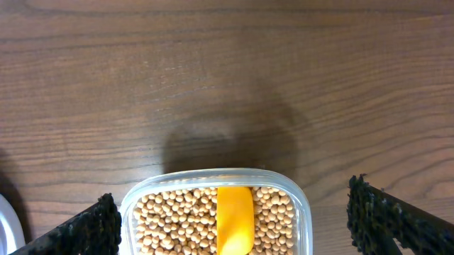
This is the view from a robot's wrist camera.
Robot, how far are your fingertips from the bright yellow scoop @ [235, 205]? -> 3.9 inches
